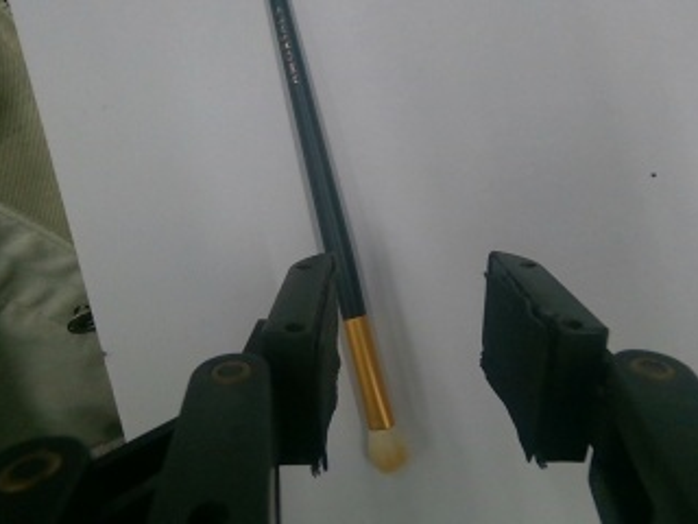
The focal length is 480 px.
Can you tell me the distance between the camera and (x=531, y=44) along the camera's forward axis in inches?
5.73

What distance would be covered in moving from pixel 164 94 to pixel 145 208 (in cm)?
3.6

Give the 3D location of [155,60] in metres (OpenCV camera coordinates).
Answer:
(-0.060, -0.063, 0.151)

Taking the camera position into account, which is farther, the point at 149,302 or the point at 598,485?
the point at 149,302

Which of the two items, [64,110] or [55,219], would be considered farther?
[55,219]

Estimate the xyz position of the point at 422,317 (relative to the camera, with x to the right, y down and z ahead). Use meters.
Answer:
(0.023, 0.017, 0.148)

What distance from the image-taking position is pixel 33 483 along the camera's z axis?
0.05m

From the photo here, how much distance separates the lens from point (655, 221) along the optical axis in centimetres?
14.4

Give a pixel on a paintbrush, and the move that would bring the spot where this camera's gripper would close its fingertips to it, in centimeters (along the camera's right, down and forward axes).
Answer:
(330, 223), offset (-1.9, -1.8, 3.4)

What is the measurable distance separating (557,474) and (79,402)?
222mm

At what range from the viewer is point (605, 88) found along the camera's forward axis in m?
0.14

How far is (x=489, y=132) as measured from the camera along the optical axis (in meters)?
0.15

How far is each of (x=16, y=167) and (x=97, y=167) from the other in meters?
0.09

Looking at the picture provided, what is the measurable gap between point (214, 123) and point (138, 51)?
0.03 metres

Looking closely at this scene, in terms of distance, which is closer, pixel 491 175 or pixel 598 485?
pixel 598 485

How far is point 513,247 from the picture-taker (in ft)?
0.48

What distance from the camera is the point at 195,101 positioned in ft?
0.49

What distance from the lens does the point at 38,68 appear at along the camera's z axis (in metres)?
0.15
